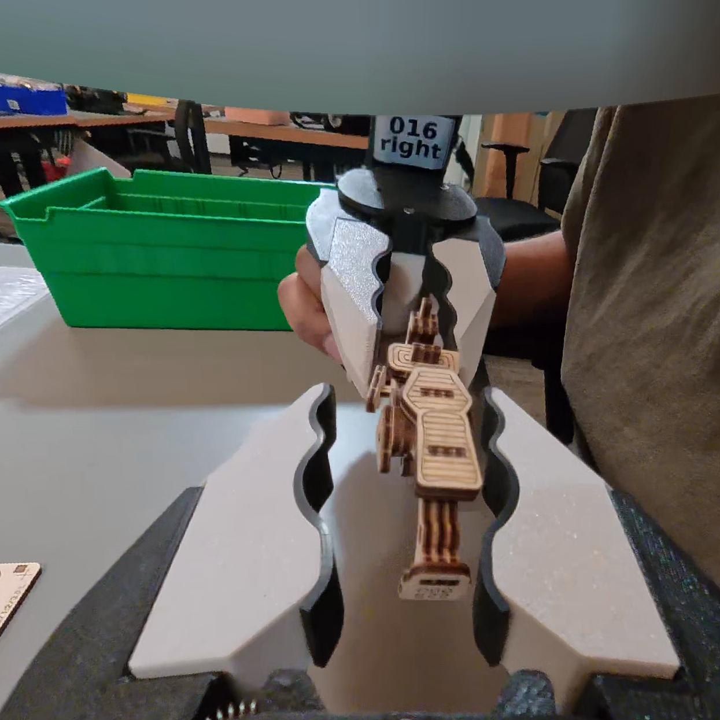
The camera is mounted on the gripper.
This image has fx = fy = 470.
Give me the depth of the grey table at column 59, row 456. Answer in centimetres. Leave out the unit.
30.0

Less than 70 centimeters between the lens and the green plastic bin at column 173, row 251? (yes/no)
Yes.

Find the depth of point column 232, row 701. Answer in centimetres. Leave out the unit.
5.8

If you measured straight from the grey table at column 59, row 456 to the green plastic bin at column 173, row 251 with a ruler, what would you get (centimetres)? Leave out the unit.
19.5

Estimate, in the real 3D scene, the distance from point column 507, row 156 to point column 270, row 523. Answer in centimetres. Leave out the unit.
262.6

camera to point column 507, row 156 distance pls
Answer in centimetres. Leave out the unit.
239.2

